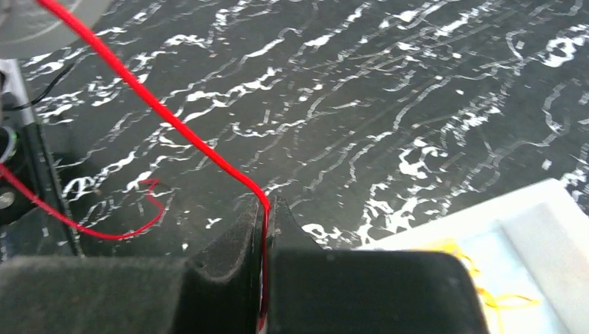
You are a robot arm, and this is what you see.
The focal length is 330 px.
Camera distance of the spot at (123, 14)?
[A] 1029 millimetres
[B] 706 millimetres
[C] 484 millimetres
[C] 484 millimetres
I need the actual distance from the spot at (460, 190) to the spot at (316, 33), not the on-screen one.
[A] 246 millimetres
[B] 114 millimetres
[A] 246 millimetres
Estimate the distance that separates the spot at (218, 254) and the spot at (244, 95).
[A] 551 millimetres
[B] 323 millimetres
[B] 323 millimetres
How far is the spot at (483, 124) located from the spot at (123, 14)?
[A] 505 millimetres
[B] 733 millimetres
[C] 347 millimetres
[A] 505 millimetres
